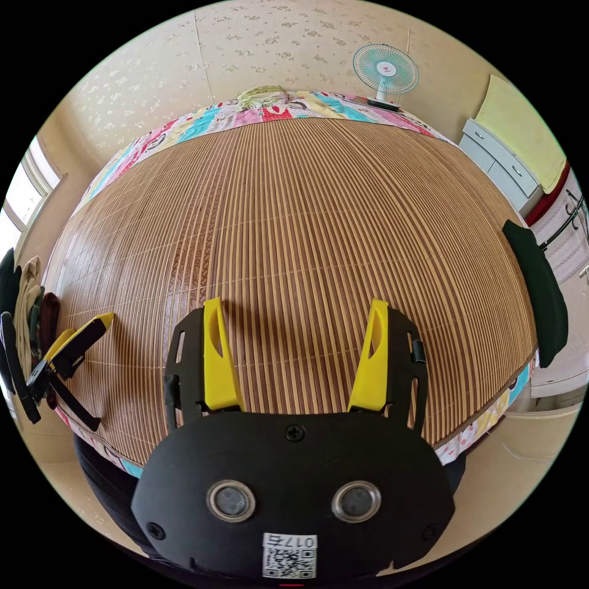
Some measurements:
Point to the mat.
(306, 233)

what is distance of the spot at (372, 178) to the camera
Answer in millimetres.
222 mm

